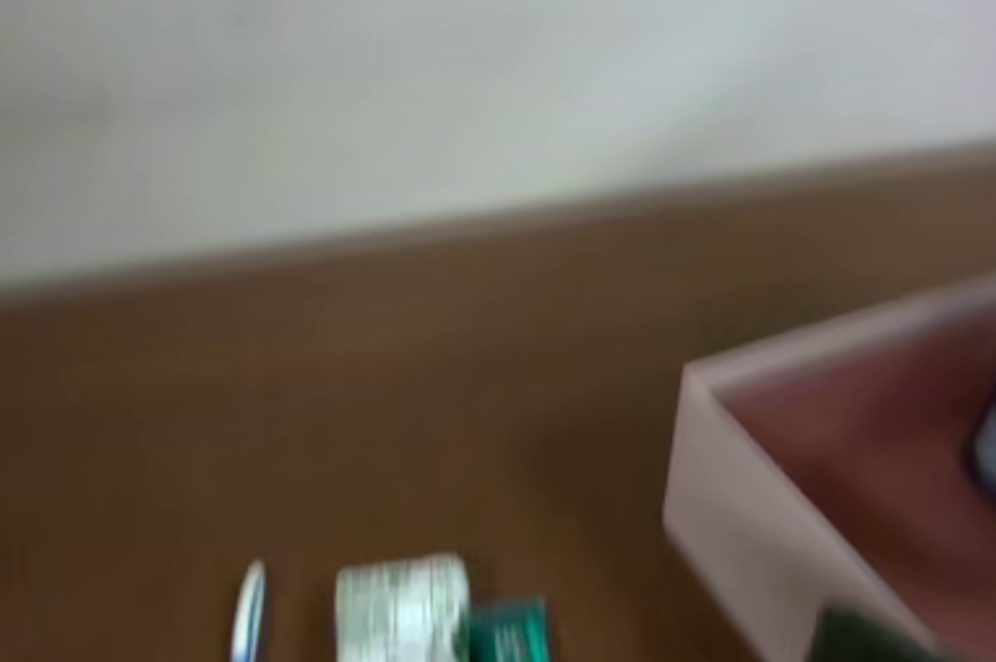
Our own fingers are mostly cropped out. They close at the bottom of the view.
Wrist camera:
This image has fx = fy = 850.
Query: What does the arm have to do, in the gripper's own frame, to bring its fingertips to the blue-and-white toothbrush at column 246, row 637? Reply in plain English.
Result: In the gripper frame, the offset from the fingertips to the blue-and-white toothbrush at column 246, row 637 is 6.6 centimetres left, 19.7 centimetres down and 20.1 centimetres forward.
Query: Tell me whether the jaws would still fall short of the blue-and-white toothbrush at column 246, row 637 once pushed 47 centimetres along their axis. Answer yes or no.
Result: No.
